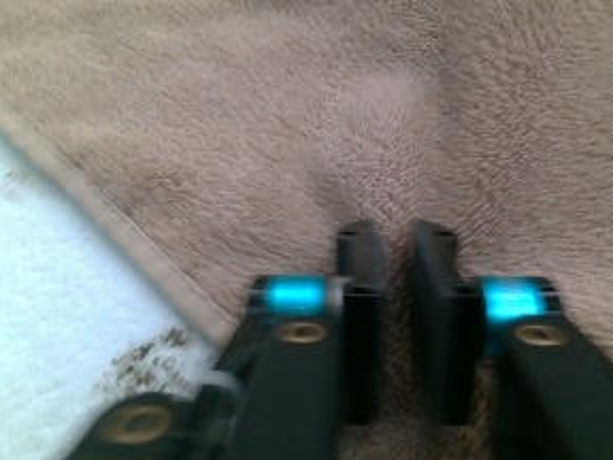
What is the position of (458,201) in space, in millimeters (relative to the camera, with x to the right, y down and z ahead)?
(36, -7, 105)

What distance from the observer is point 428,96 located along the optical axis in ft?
0.423

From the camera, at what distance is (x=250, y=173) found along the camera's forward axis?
112 mm

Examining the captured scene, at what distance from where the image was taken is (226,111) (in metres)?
0.129

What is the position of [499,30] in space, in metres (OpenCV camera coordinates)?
(0.061, -0.063, 0.142)

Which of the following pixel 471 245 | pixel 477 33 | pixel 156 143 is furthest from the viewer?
pixel 477 33

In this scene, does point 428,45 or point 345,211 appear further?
point 428,45

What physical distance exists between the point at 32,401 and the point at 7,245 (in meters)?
0.043

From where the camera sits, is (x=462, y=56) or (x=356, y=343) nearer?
(x=356, y=343)

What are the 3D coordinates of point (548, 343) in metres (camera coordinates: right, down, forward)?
(0.036, 0.017, 0.065)

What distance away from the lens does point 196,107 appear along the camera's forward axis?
130 mm

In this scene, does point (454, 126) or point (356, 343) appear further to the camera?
point (454, 126)

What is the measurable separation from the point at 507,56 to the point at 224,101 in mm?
85

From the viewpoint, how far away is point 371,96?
13.0 centimetres

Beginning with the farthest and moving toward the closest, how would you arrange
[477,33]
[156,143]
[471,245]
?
[477,33] → [156,143] → [471,245]

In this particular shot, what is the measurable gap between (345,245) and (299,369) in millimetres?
33

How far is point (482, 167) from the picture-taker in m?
0.111

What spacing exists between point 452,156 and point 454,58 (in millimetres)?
42

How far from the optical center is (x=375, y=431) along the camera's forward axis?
0.265 feet

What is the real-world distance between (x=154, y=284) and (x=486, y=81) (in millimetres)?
104

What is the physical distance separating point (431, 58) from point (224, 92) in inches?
2.48

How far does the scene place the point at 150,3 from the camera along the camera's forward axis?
0.540ft

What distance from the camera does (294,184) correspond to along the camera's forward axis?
0.358 feet
